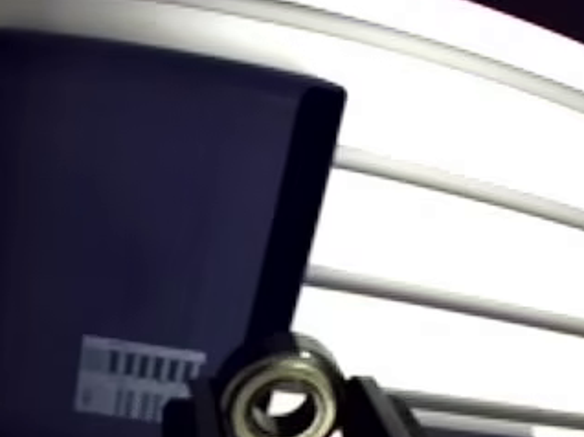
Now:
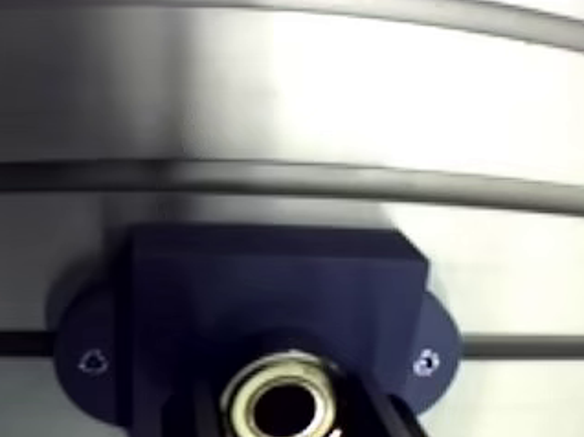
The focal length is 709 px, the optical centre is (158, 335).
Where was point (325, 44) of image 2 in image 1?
[531, 344]
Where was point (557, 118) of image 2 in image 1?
out of view
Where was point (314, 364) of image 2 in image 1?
moved
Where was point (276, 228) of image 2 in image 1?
out of view
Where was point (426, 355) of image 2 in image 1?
out of view
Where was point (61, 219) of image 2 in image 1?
hidden
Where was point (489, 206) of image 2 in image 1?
[580, 428]
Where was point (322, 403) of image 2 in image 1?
moved
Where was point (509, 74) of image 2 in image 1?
out of view
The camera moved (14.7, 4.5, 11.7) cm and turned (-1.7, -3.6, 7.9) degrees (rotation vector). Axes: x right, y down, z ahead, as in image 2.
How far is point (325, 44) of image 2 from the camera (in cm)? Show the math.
Same point in image 1: (531, 344)
Lens distortion: too large to triangulate
Depth by eye ≈ 16.6 cm
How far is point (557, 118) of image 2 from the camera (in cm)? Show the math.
Same point in image 1: out of view, so can't triangulate
Depth by eye ≈ 17.2 cm
